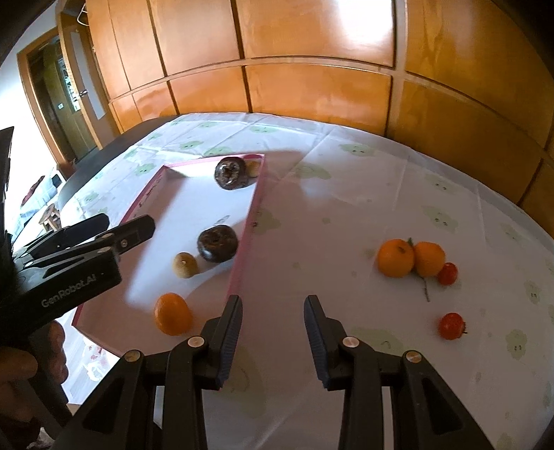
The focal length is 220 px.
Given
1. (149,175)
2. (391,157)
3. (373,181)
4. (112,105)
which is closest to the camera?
(373,181)

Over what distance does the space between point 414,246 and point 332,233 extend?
96 mm

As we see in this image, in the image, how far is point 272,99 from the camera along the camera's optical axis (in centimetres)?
50.4

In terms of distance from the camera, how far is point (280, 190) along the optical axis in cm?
29.7

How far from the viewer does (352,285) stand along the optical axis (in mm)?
198

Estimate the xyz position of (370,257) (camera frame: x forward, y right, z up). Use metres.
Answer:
(0.218, 0.101, -0.034)

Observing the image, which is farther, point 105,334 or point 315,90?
point 315,90

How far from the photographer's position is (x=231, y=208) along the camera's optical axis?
0.277 meters

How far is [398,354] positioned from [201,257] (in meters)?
0.226

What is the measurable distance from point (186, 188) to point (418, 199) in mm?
360

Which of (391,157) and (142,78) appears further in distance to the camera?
(142,78)

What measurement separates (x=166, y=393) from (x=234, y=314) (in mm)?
55

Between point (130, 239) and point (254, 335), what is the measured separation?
128 millimetres

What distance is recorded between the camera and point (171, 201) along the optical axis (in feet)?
0.995

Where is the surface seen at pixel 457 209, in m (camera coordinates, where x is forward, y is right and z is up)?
(0.259, 0.291, 0.033)

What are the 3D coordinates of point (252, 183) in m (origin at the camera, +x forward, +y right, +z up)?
(0.309, -0.035, 0.061)

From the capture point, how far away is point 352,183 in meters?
0.300

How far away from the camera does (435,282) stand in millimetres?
189

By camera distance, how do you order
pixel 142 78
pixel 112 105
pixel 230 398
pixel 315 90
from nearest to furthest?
1. pixel 230 398
2. pixel 315 90
3. pixel 142 78
4. pixel 112 105

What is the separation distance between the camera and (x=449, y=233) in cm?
23.1

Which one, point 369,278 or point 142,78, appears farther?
point 142,78

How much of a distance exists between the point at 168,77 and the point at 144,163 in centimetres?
45.3

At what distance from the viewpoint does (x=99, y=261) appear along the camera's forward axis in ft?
0.255
